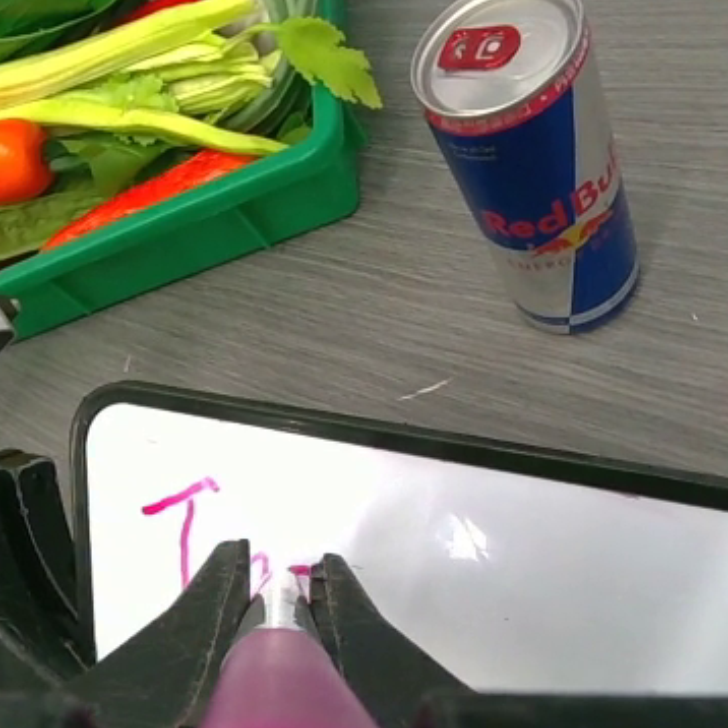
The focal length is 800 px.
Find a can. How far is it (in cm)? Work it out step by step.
Pixel: (537, 161)
Endpoints: (453, 176), (612, 139)
Size in the image = sqrt((612 - 453)^2 + (176 - 139)^2) = 163 px
Real size ≈ 4.9 cm
Distance from the camera = focal length * real size / size in the image = 800 * 4.9 / 163 = 24.0 cm
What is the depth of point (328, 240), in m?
0.41
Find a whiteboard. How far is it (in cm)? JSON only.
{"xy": [558, 574], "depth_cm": 16.6}
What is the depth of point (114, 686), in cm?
8.3
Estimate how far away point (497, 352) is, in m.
0.34
